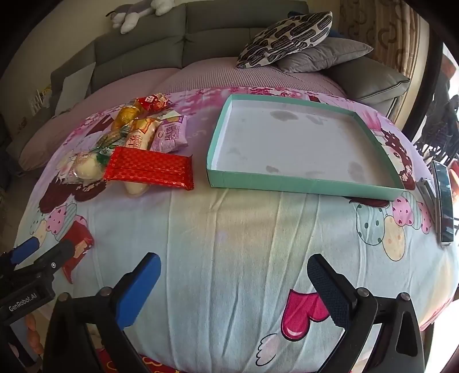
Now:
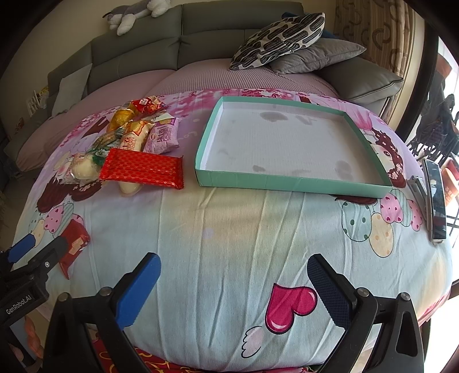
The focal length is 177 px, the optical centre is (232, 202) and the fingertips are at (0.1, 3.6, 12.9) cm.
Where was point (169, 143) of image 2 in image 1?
[177, 141]
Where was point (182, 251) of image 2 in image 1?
[193, 256]
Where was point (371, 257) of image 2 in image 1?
[384, 261]
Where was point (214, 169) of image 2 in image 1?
[226, 169]
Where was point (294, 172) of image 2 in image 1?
[308, 173]
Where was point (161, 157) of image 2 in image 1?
[170, 156]
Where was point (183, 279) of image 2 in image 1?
[195, 286]
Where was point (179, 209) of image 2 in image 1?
[189, 212]
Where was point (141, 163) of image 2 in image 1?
[148, 163]
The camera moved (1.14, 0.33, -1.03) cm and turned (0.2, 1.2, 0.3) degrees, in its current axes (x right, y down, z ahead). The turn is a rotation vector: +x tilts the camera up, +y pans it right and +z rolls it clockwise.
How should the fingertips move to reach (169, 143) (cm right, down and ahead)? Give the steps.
Same point in image 1: (177, 141)
Lens distortion: small
With the camera's turn undone = (177, 141) rotated by (-0.2, -1.2, -0.3) degrees = (173, 142)
Parallax in x = 173 - 169 = 4 px, too small to triangulate
Depth ≈ 25.8 cm
Right of the camera ≈ -10.1 cm
Down from the camera ≈ -9.5 cm
From the fingertips = (right, down, depth) - fingertips = (-10.1, -9.5, 25.8) - (0.1, 3.6, 12.9) = (-10.2, -13.1, 12.9) cm
Between the fingers? no
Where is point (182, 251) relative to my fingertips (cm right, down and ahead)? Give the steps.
Same point in image 1: (193, 256)
Lens distortion: small
With the camera's turn undone = (193, 256) rotated by (-0.2, -1.2, -0.3) degrees = (189, 257)
Parallax in x = 189 - 182 = 7 px, too small to triangulate
Depth ≈ 18.3 cm
Right of the camera ≈ -5.6 cm
Down from the camera ≈ 5.4 cm
From the fingertips = (right, down, depth) - fingertips = (-5.6, 5.4, 18.3) - (0.1, 3.6, 12.9) = (-5.7, 1.8, 5.4) cm
Between the fingers? no
